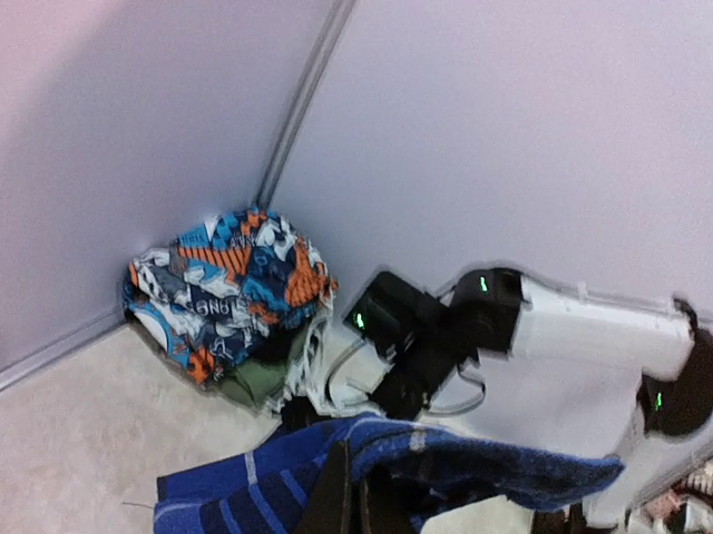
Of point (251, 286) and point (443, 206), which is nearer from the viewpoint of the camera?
point (251, 286)

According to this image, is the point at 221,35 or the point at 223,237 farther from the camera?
the point at 223,237

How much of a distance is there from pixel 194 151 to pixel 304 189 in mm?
234

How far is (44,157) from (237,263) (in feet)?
1.05

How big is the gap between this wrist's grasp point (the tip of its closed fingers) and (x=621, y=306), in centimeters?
32.1

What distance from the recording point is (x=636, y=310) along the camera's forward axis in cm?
28.5

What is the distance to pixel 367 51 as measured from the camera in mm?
540

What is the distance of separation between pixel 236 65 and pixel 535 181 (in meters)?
0.45

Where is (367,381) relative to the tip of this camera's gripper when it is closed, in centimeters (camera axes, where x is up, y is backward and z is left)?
(-14.9, -52.8, -2.3)

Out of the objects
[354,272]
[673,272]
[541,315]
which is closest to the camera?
[541,315]

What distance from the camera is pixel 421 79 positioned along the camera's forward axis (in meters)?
0.52

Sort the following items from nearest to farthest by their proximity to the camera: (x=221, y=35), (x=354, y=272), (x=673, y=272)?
(x=221, y=35) → (x=673, y=272) → (x=354, y=272)

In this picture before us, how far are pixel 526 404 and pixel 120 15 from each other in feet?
2.67

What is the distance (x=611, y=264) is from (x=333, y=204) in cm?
46.9

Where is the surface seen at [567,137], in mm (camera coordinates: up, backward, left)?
(175, -455, -301)

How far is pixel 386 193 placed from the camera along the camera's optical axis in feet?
1.99

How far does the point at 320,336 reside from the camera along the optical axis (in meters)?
0.60

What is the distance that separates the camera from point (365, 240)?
652mm

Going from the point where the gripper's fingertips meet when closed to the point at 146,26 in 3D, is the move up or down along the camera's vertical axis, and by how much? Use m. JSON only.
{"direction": "up", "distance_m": 0.290}

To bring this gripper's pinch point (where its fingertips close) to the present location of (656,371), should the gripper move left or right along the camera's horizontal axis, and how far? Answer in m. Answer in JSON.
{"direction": "right", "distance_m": 0.286}

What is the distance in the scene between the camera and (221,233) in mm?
598

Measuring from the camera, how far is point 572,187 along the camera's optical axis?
47.5 centimetres

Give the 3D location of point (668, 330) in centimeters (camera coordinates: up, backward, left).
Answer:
(-6.3, -25.7, -28.6)

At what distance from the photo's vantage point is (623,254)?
46.8 cm

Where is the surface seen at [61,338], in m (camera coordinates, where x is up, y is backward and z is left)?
(-0.106, -0.409, 0.402)

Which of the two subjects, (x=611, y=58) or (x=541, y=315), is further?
(x=611, y=58)

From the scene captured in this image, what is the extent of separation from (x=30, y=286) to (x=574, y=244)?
729 mm
